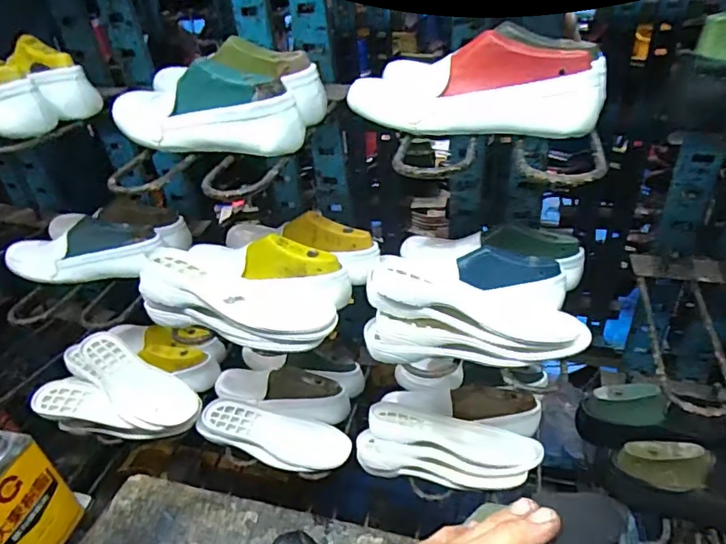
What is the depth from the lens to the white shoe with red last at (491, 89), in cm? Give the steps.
Edges: (349, 87), (606, 90)
Actual size across the view ~ 25.8 cm
Apparent size = sqrt((606 - 349)**2 + (90 - 87)**2) = 257 px
Focal length ~ 520 px
Depth = focal length * actual size / apparent size = 520 * 25.8 / 257 = 52.2 cm
